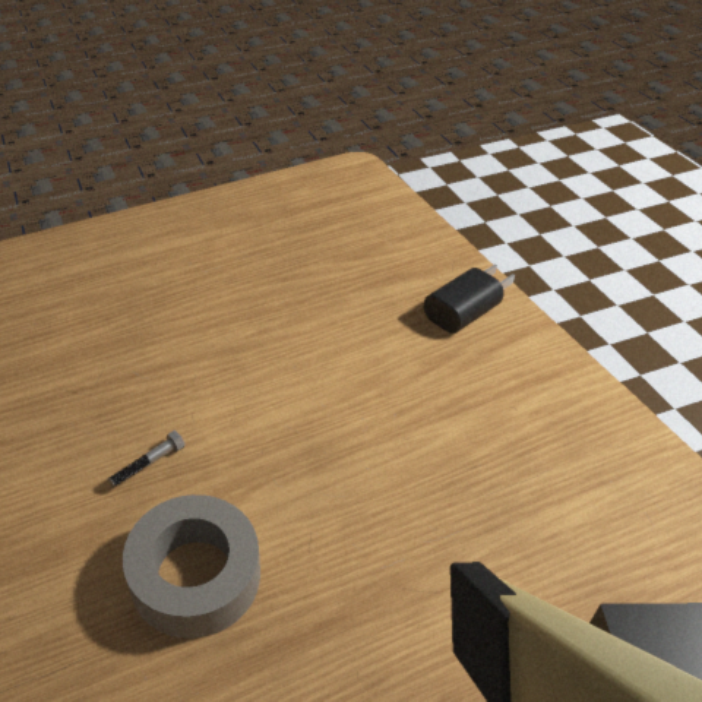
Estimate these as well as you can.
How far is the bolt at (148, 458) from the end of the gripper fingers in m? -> 0.224 m
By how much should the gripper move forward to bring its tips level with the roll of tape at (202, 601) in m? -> 0.154 m
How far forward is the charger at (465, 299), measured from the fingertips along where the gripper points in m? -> 0.275 m
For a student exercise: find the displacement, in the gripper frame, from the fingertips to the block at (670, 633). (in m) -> 0.152 m right, then 0.046 m down, then 0.118 m forward
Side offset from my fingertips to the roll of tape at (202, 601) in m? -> 0.011 m left
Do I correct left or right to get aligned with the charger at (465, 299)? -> Right
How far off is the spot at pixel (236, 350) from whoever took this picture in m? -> 0.421 m
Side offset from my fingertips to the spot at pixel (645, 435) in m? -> 0.202 m right
